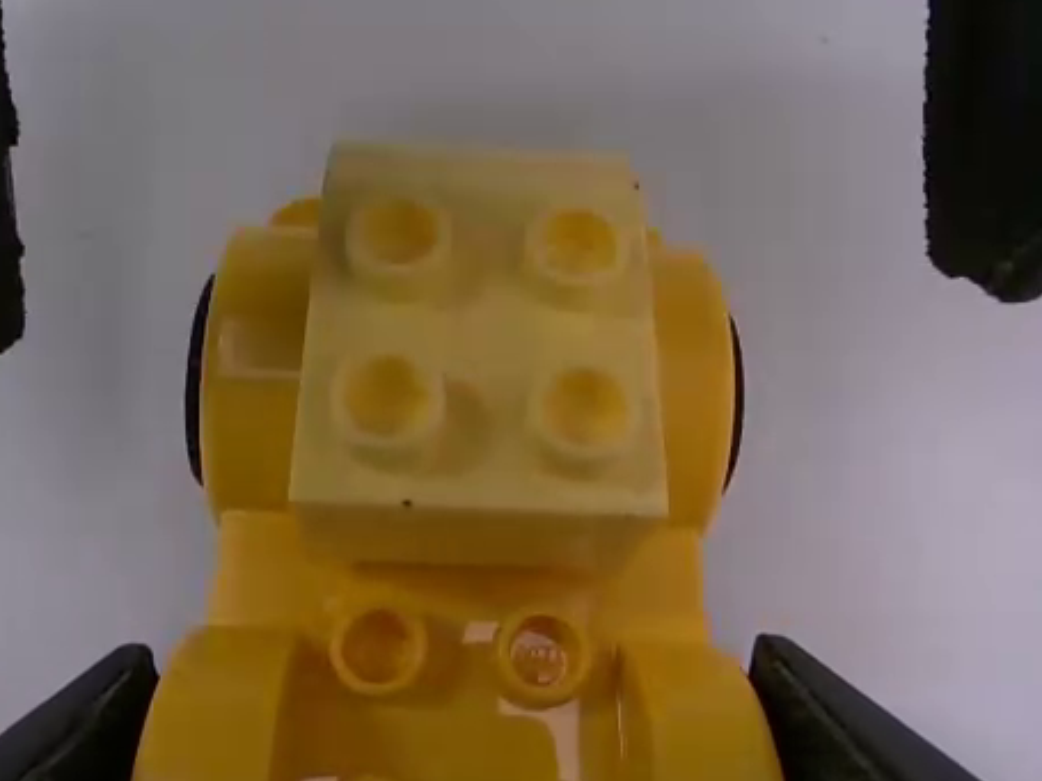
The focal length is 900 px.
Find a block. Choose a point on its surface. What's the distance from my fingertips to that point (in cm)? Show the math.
Where the fingertips would meet: at (456, 694), depth ≈ 9.5 cm
Block: at (479, 379), depth ≈ 7.9 cm
Ahead = object depth − fingertip depth = 7.9 − 9.5 = -1.6 cm
Right of the fingertips ≈ 0.2 cm
Down from the fingertips ≈ -3.4 cm
Total distance = √(ahead² + right² + down²) = √((-1.6)² + 0.2² + (-3.4)²) = 3.8 cm
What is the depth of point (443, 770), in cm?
8.2
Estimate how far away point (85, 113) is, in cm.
14.3
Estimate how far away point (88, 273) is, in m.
0.130
